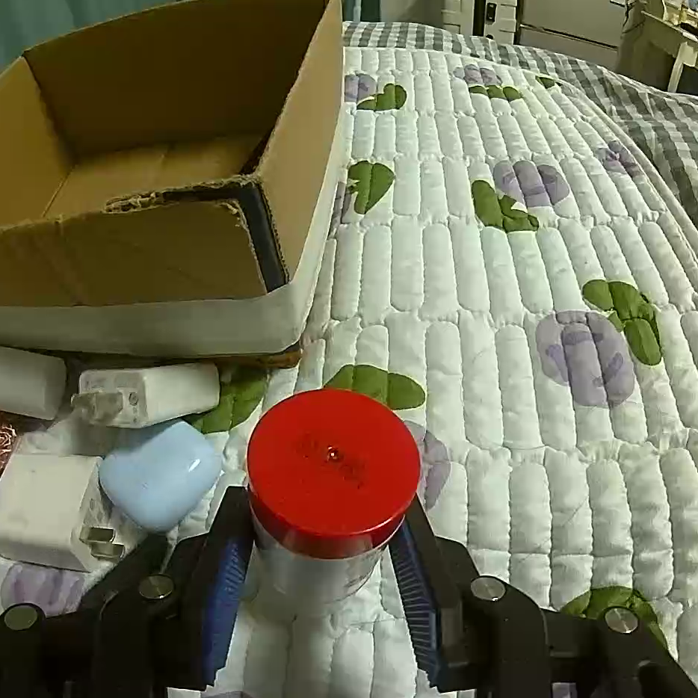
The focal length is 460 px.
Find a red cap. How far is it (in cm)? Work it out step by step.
Position in the image: (333, 476)
Endpoints: (248, 486), (420, 460)
Size in pixels = sqrt((420 - 248)**2 + (486 - 460)**2) = 174 px
Actual size ~ 3.5 cm
Depth = focal length * actual size / size in pixels = 460 * 3.5 / 174 = 9.3 cm
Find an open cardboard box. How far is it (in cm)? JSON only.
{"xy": [143, 178], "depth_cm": 28.1}
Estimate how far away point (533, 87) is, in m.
0.306
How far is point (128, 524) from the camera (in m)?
0.178
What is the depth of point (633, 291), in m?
0.176
